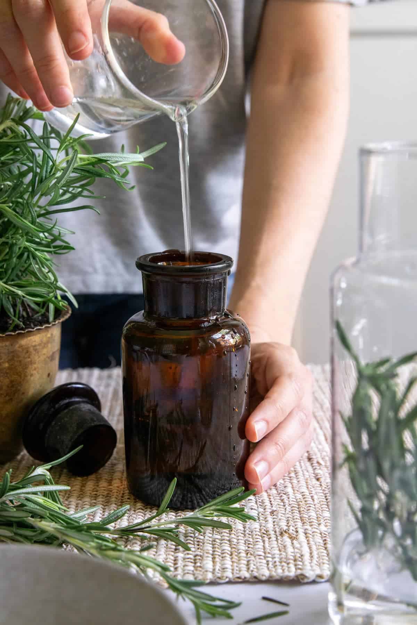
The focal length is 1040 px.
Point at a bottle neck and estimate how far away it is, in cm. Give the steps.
Position in the image: (184, 296)
Endpoints: (144, 296), (226, 295)
Apparent size = √((226 - 144)² + (296 - 295)²) = 82 px
True size ≈ 4.6 cm
Depth = focal length × true size / apparent size = 1040 × 4.6 / 82 = 58.3 cm
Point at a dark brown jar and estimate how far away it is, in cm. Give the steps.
Position in the image: (186, 383)
Endpoints: (184, 256), (184, 507)
Apparent size = 507 - 256 = 251 px
True size ≈ 14.2 cm
Depth = focal length × true size / apparent size = 1040 × 14.2 / 251 = 58.8 cm
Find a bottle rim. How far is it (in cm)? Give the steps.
Position in the image: (177, 257)
Endpoints: (136, 263), (232, 263)
Apparent size = 232 - 136 = 96 px
True size ≈ 5.4 cm
Depth = focal length × true size / apparent size = 1040 × 5.4 / 96 = 58.5 cm
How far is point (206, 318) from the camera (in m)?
0.587
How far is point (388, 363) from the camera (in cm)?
46.4
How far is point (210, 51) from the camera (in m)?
0.666
